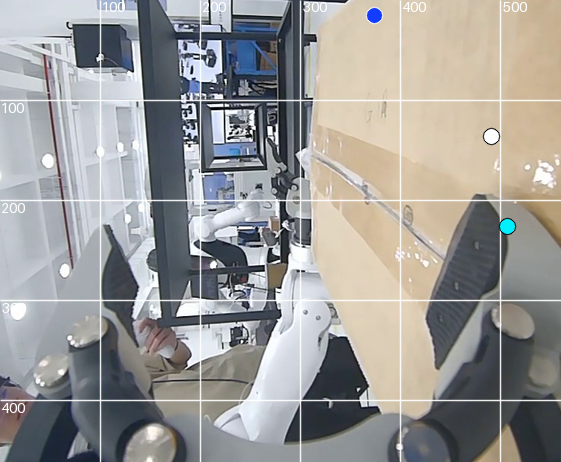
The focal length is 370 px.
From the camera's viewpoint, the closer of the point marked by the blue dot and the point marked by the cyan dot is the point marked by the cyan dot.
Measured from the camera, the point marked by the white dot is 10.3 centimetres away.
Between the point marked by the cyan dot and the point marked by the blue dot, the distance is 16.0 centimetres.
